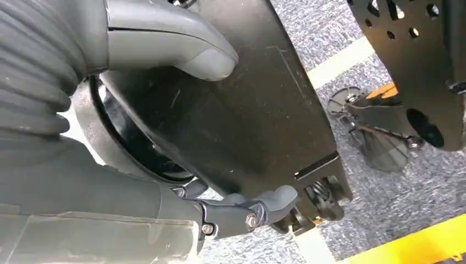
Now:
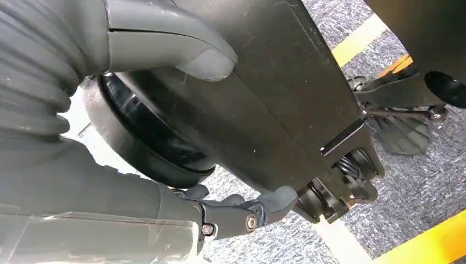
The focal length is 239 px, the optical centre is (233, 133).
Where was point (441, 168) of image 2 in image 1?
[413, 187]
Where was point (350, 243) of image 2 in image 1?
[319, 244]
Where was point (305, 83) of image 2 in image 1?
[286, 118]
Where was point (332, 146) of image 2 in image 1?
[306, 172]
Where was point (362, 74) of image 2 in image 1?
[357, 85]
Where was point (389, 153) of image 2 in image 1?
[368, 166]
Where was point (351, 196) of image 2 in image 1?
[318, 217]
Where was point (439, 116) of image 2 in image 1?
[416, 145]
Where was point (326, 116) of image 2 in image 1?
[303, 147]
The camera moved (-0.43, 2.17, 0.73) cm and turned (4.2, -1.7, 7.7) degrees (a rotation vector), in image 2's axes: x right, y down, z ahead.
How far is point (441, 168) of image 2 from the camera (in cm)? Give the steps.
Same point in image 1: (413, 187)
Lens distortion: small
Without the rotation = (413, 187) rotated by (-4.2, 1.7, -7.7) degrees = (434, 181)
Parallax in y = 181 - 168 = 13 px
Pixels from centre = 181 - 133 = 48 px
Depth = (focal length * move down - pixels from centre * move ahead) / parallax = (239 * 2.17 - 48 * 0.73) / 13 = (518.63 - 35.04) / 13 = 483.59 / 13 = 37.2 cm
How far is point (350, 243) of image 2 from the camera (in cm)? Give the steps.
Same point in image 1: (319, 244)
Lens distortion: small
Without the rotation = (319, 244) rotated by (-4.2, 1.7, -7.7) degrees = (346, 254)
Parallax in y = 254 - 243 = 11 px
Pixels from centre = 254 - 133 = 121 px
Depth = (focal length * move down - pixels from centre * move ahead) / parallax = (239 * 2.17 - 121 * 0.73) / 11 = (518.63 - 88.33) / 11 = 430.3 / 11 = 39.1 cm
